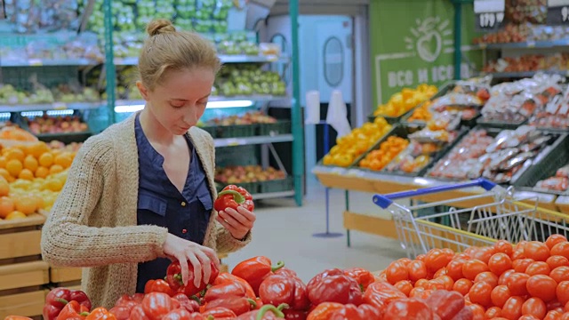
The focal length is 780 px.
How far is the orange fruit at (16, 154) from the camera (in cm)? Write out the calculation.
Opposite edges: (4, 154), (25, 155)
True span ≈ 12.9 cm
Apparent span = √((25 − 4)² + (155 − 154)²) = 21 px
Depth = focal length × true span ÷ apparent span = 780 × 12.9 ÷ 21 = 479.1 cm
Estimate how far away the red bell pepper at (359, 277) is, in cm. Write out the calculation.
Opposite edges: (346, 269), (365, 289)
True span ≈ 7.6 cm
Apparent span = √((365 − 346)² + (289 − 269)²) = 28 px
Depth = focal length × true span ÷ apparent span = 780 × 7.6 ÷ 28 = 211.7 cm
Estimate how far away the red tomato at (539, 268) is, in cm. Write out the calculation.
Opposite edges: (525, 271), (551, 270)
True span ≈ 7.8 cm
Apparent span = √((551 − 525)² + (271 − 270)²) = 26 px
Depth = focal length × true span ÷ apparent span = 780 × 7.8 ÷ 26 = 234.0 cm
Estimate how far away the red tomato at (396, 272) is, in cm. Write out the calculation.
Opposite edges: (385, 276), (407, 268)
True span ≈ 7.7 cm
Apparent span = √((407 − 385)² + (276 − 268)²) = 23 px
Depth = focal length × true span ÷ apparent span = 780 × 7.7 ÷ 23 = 261.1 cm
